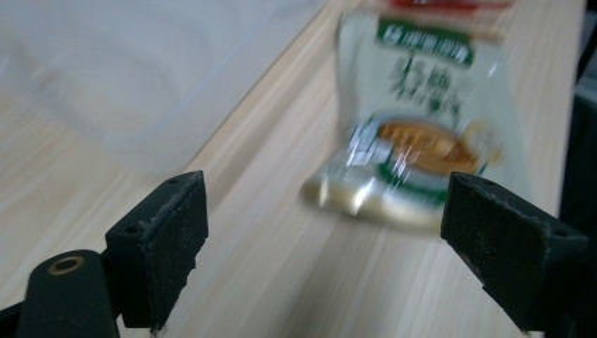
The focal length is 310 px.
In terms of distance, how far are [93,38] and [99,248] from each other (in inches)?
6.40

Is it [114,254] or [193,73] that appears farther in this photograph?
[193,73]

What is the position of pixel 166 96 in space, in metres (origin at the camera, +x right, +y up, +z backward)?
(-0.086, 0.048, -0.200)

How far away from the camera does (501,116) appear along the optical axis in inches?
7.83

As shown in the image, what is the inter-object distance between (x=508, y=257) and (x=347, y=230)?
0.305 ft

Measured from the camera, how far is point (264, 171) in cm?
17.6

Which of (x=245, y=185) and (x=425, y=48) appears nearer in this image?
(x=245, y=185)

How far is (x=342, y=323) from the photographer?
0.139 m

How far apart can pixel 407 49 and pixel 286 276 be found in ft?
0.571

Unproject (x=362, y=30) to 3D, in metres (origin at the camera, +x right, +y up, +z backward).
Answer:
(0.047, 0.103, -0.225)

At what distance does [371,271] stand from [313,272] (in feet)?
0.094

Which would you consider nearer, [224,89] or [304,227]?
[304,227]

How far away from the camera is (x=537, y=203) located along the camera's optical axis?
172 millimetres

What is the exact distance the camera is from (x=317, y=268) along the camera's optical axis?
0.151 m

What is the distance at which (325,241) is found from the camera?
6.20 inches

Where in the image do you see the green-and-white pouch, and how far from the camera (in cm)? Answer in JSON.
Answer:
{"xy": [414, 134], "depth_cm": 17.1}

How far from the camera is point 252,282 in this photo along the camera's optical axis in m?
0.147

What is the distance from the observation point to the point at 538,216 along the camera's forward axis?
6.8 centimetres
